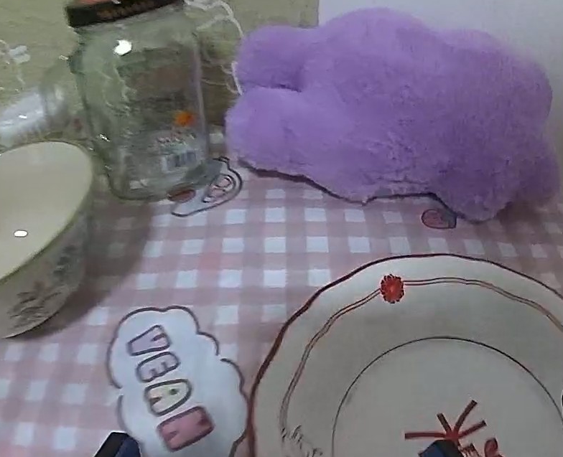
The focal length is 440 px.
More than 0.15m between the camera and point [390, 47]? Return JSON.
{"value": true}
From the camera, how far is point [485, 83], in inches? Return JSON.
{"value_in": 9.4}
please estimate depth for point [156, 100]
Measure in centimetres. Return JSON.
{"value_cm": 24.6}
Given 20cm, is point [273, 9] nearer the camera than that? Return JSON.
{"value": false}
